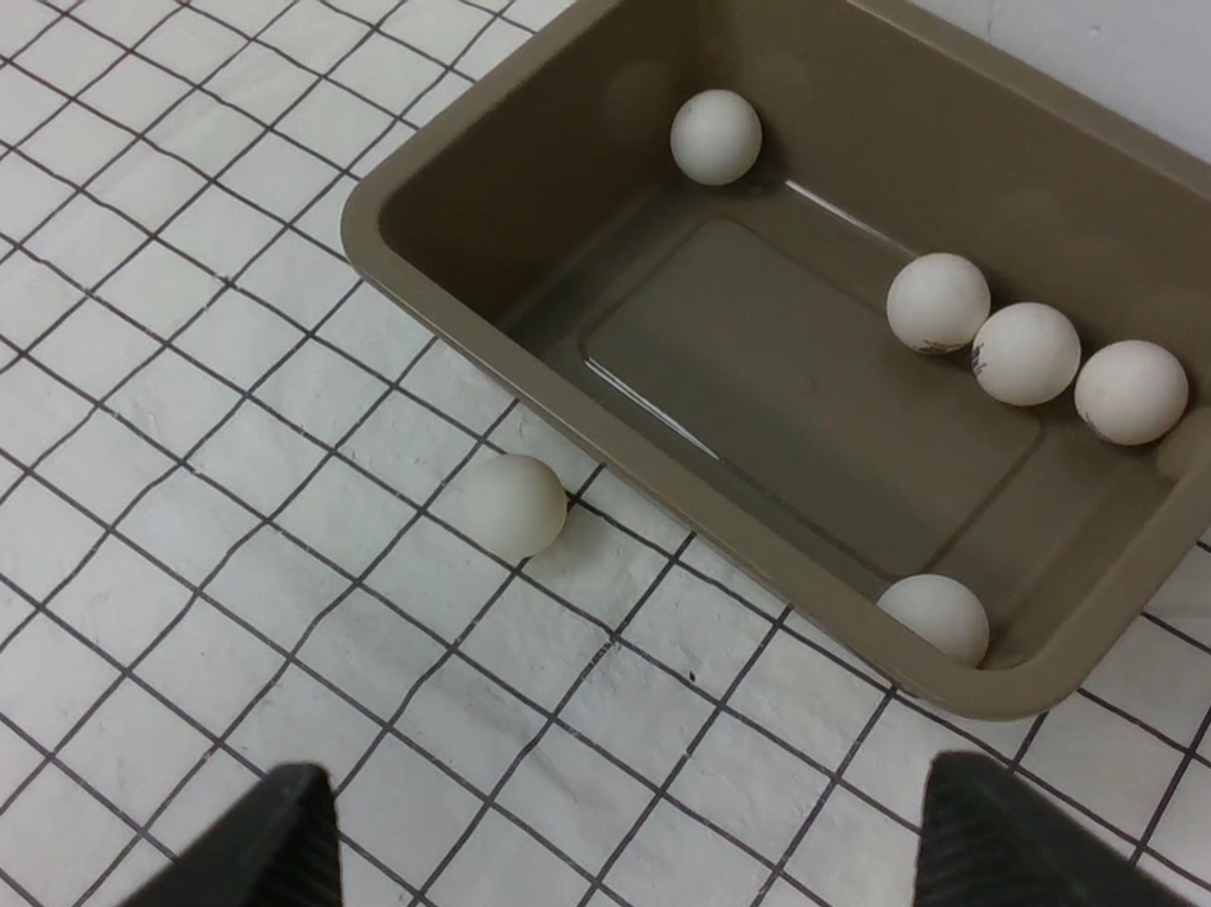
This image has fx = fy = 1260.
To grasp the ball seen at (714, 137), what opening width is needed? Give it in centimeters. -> about 3.9 centimeters
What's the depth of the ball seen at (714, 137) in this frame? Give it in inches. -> about 21.4 inches
